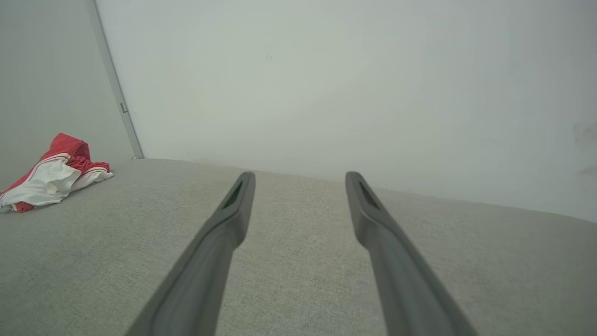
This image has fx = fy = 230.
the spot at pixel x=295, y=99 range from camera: 24.6 inches
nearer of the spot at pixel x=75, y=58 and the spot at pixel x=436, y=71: the spot at pixel x=436, y=71
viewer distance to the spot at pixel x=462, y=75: 18.8 inches
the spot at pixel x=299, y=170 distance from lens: 27.7 inches
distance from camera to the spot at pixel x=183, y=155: 34.1 inches
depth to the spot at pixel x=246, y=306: 8.8 inches
